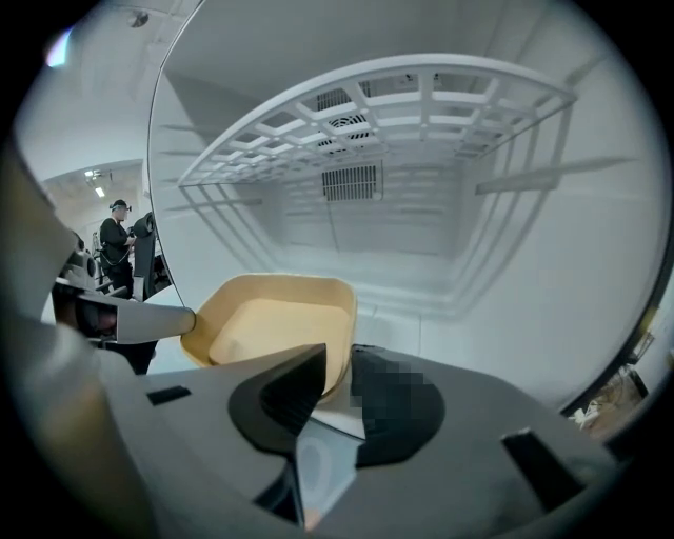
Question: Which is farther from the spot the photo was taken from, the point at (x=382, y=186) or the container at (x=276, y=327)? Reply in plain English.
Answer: The point at (x=382, y=186) is deeper.

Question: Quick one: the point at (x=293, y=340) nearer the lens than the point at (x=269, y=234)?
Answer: yep

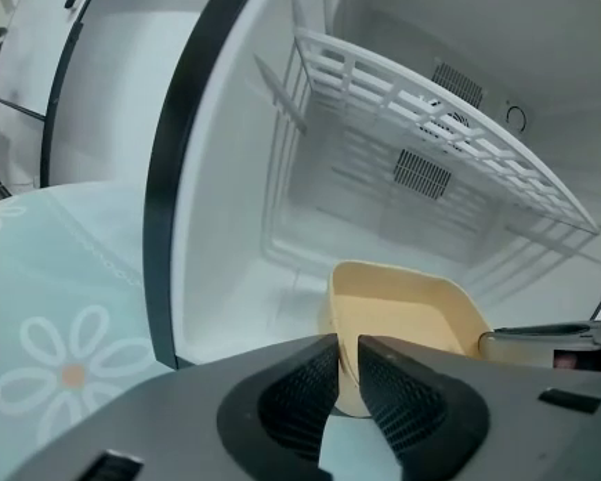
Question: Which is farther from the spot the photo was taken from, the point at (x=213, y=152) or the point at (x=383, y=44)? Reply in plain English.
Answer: The point at (x=383, y=44) is deeper.

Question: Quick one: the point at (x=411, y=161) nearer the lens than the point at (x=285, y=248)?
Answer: yep

